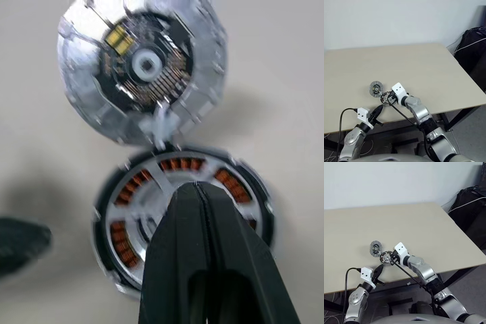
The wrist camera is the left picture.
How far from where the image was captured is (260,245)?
6.5cm

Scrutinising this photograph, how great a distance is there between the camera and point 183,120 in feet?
0.52

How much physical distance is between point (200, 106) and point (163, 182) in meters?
0.05

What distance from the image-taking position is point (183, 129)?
0.531 feet

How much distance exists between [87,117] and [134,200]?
0.176 ft

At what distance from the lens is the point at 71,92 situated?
144mm

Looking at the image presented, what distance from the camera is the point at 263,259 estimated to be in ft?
0.20

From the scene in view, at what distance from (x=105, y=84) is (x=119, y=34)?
0.088ft

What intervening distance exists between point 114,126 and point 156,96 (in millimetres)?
30

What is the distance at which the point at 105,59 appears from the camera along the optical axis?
14.1cm

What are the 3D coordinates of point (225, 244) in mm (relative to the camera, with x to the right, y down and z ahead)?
(15, 19, 62)

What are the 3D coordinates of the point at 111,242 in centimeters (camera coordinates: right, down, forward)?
(-2.6, 4.2, 13.8)

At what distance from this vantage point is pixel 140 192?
0.15 meters

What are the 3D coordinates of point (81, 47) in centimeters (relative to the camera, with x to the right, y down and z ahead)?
(-4.2, -5.9, 13.7)

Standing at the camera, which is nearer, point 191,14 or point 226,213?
point 226,213

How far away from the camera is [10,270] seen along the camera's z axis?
117mm

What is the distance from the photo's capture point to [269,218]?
0.13 meters

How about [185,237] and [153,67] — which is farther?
[153,67]

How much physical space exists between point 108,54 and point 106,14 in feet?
0.06
